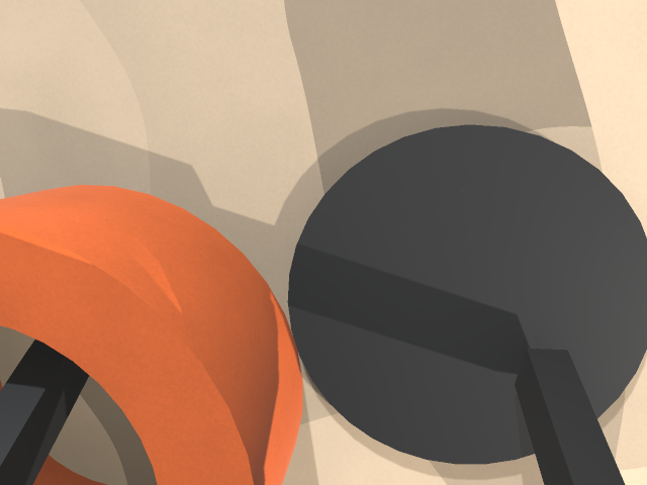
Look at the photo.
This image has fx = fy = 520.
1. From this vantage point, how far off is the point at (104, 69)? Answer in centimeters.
Approximately 13.5 cm.
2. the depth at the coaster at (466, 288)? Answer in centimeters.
13.0 cm.
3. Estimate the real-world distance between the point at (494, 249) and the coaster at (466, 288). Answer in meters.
Somewhere around 0.012 m.
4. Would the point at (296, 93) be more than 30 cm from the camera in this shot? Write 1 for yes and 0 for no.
0
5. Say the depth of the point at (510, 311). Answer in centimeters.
I'd say 13.0 cm.
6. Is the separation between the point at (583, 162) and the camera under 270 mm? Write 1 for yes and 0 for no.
1
